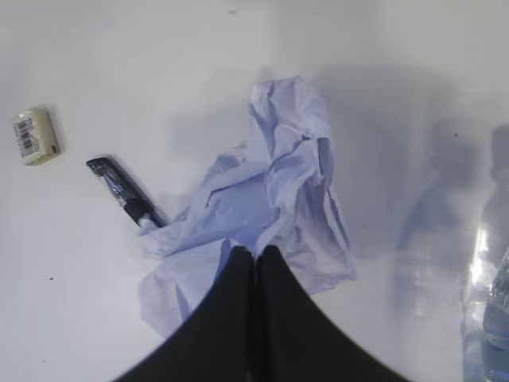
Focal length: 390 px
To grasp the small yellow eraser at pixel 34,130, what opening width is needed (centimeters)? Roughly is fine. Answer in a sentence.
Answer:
The small yellow eraser at pixel 34,130 measures 2 cm across.
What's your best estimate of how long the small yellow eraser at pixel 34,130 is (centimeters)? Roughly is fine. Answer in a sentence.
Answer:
Judging from the image, the small yellow eraser at pixel 34,130 is about 4 cm long.
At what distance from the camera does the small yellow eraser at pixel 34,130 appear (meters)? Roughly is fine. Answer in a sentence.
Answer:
The z-distance from the camera to the small yellow eraser at pixel 34,130 is 0.25 m.
